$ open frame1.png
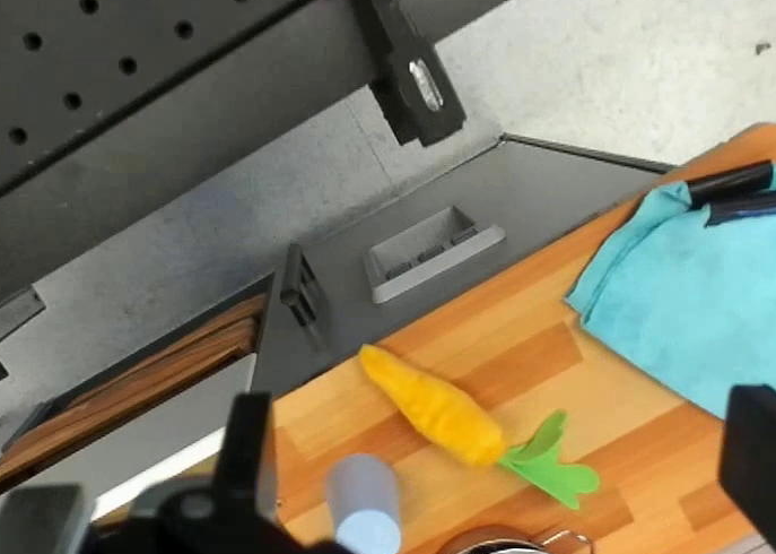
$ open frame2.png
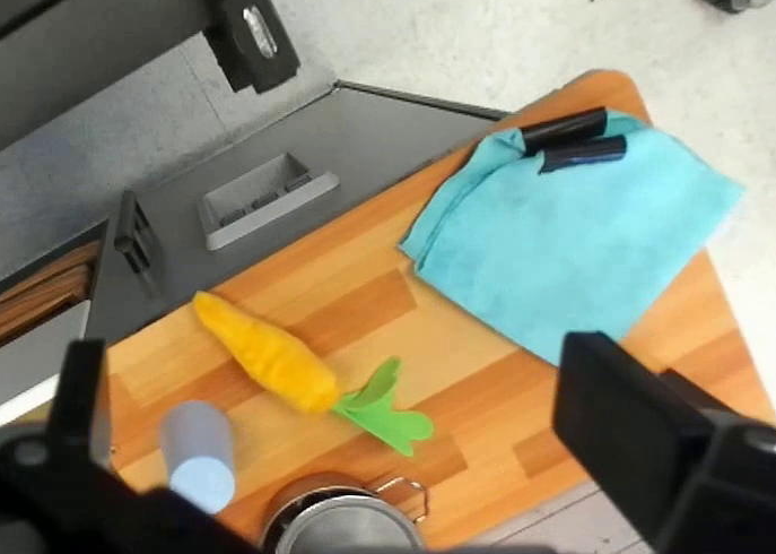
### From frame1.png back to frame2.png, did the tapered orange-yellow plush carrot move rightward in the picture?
no

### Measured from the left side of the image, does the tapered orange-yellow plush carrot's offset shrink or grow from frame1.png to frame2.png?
shrink

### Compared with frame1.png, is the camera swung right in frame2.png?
yes

